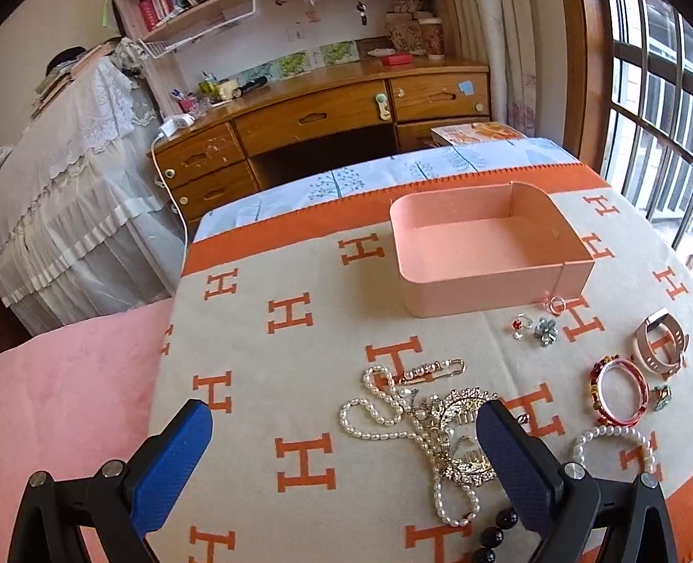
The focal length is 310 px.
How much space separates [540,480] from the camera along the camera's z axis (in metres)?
0.057

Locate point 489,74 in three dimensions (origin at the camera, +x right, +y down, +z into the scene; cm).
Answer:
(45.2, -67.5, 76.3)

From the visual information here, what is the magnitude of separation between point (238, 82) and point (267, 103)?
0.563 meters

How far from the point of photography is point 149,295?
1218 millimetres

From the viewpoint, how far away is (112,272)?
1.089 metres

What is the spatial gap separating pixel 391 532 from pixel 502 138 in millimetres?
861

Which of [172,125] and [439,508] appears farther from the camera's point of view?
[172,125]

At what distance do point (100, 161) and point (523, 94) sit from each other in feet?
4.846

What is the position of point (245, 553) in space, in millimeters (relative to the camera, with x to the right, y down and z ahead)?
(-75, 197, 156)

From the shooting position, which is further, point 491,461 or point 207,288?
point 207,288

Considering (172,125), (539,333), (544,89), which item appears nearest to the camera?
(539,333)

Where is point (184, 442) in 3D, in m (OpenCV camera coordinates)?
(-0.052, 0.050, 0.080)

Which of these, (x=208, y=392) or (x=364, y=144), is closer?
(x=208, y=392)

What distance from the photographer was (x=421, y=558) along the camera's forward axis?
138 mm

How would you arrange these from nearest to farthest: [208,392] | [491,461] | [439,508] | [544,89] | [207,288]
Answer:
[491,461] < [439,508] < [208,392] < [207,288] < [544,89]

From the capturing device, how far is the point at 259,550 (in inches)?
6.20

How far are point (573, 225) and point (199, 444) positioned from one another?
0.412m

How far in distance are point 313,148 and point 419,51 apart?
0.614 m

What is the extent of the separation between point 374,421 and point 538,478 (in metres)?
0.168

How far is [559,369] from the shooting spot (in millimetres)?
202

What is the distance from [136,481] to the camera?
5.4cm

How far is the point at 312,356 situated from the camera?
0.266 metres

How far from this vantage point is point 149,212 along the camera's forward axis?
1005 mm
